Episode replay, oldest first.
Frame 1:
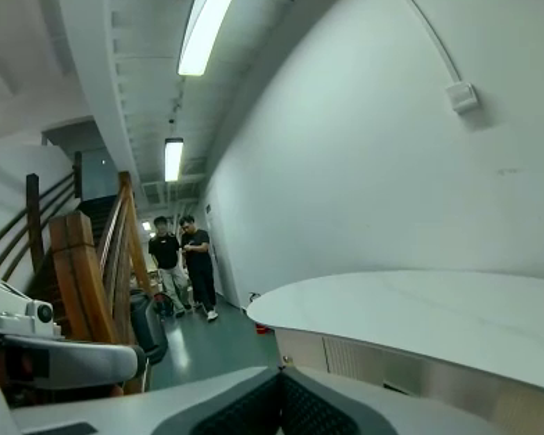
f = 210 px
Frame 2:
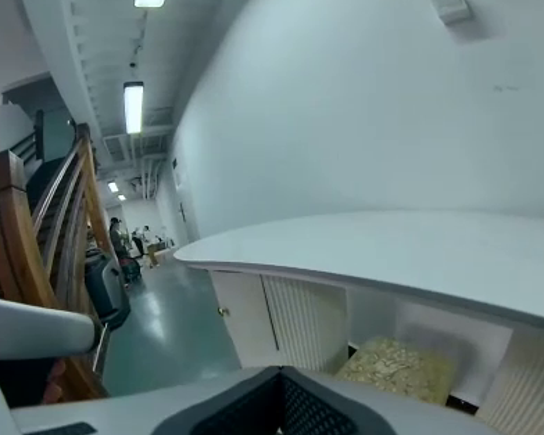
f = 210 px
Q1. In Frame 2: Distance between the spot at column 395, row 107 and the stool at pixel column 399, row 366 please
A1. approx 0.74 meters

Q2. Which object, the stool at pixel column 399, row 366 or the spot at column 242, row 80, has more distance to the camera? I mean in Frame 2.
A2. the spot at column 242, row 80

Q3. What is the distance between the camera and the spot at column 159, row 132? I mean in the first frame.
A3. That's 2.43 meters.

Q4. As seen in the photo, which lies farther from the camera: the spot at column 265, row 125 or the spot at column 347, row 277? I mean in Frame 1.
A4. It's the spot at column 265, row 125.

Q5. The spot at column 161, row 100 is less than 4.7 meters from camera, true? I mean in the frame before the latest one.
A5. yep

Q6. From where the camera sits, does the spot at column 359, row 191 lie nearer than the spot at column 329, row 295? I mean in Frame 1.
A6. nope

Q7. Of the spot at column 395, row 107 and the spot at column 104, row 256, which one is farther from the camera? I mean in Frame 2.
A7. My answer is the spot at column 104, row 256.

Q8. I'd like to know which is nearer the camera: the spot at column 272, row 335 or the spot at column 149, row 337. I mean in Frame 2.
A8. The spot at column 272, row 335 is closest.

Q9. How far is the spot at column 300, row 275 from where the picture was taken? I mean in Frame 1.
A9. Roughly 1.44 meters from the viewpoint.

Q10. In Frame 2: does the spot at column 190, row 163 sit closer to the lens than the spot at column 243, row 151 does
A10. nope

